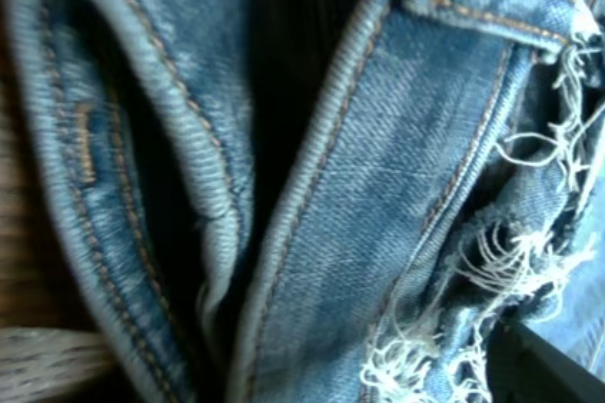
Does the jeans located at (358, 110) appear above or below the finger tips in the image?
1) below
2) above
2
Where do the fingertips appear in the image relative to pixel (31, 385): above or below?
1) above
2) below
1
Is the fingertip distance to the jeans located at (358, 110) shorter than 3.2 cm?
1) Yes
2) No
2
